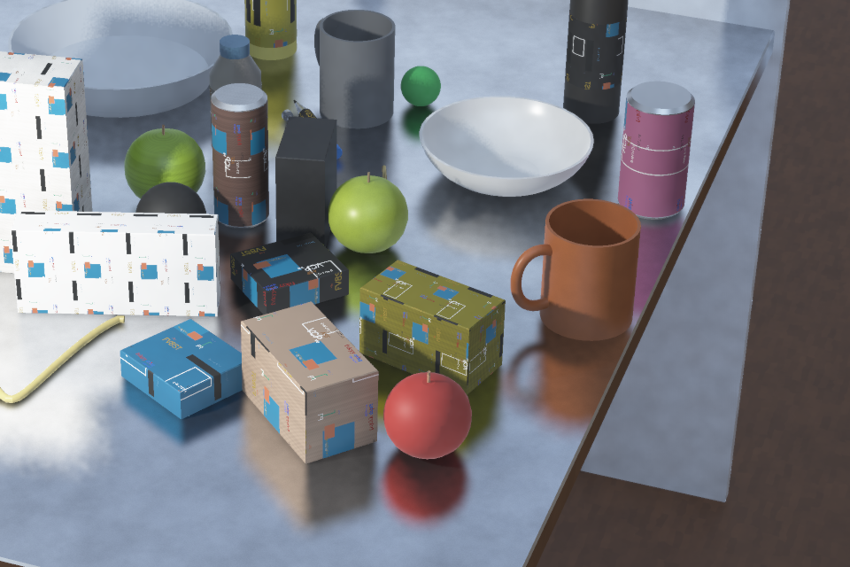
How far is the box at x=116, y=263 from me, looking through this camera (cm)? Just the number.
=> 194
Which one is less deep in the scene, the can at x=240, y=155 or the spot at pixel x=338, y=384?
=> spot at pixel x=338, y=384
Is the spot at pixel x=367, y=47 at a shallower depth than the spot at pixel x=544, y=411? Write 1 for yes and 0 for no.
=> 0
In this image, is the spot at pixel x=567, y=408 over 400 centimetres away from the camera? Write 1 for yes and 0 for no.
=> 0
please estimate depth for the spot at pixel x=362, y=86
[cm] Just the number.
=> 225
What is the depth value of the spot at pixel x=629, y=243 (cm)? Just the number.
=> 191
